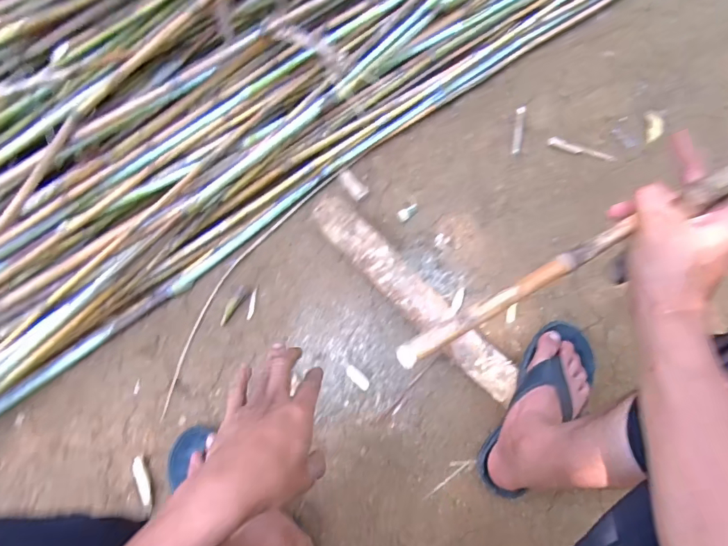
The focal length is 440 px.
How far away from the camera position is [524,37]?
3.150ft

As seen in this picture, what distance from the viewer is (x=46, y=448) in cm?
73.0

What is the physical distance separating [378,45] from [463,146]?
9.87 inches

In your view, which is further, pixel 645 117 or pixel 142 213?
pixel 645 117

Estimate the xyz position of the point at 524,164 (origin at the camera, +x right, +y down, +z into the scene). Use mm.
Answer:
(321, -215, 887)

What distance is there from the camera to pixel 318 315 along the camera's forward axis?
0.788m

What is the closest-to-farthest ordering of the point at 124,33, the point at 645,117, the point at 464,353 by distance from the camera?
the point at 464,353 → the point at 124,33 → the point at 645,117

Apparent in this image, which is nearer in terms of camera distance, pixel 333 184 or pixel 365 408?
pixel 365 408

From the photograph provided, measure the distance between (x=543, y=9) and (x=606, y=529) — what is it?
3.238 feet

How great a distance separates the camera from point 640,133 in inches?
36.08

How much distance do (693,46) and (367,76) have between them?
75.1cm

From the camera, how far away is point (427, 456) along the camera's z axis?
0.720 metres

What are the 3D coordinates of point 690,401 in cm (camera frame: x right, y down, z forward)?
(22.0, 8.6, 29.9)

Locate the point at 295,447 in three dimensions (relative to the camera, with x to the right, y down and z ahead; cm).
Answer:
(-5.4, 13.7, 34.8)

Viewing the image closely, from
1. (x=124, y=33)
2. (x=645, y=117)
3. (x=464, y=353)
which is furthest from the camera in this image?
(x=645, y=117)

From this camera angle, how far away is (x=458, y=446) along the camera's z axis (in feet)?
2.380

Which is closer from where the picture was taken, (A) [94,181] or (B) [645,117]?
(A) [94,181]

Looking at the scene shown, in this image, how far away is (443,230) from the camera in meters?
0.836

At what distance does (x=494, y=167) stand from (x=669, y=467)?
0.671 m

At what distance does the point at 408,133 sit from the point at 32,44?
67.5 centimetres

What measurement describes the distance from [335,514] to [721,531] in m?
0.543

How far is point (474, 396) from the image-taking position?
2.424ft

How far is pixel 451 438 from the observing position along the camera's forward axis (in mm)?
729
